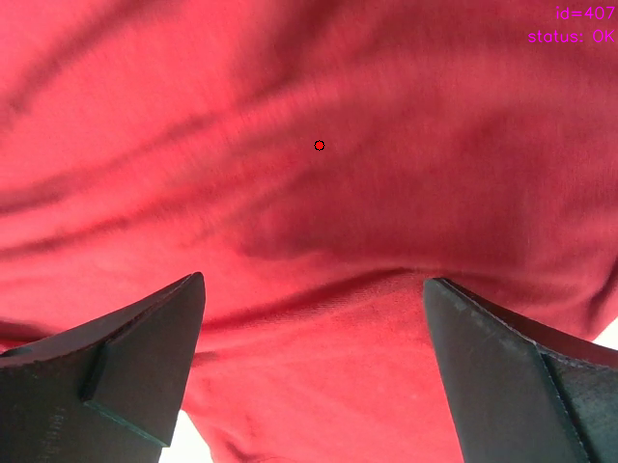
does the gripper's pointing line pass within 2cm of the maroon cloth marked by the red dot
No
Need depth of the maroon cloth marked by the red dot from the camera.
12.7cm
